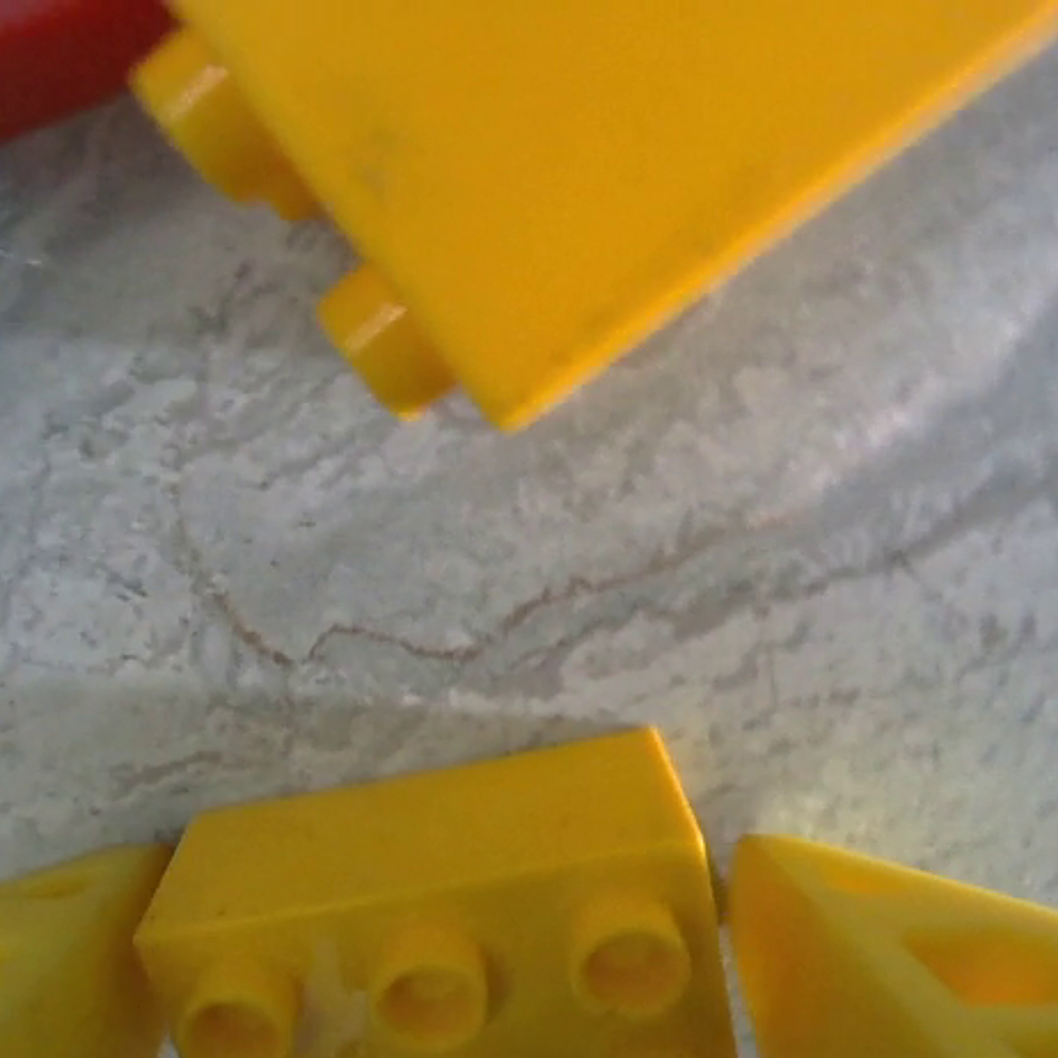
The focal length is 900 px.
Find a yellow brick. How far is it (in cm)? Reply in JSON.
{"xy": [484, 928], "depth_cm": 7.3}
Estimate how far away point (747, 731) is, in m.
0.088
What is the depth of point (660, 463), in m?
0.081
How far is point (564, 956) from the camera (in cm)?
7.4
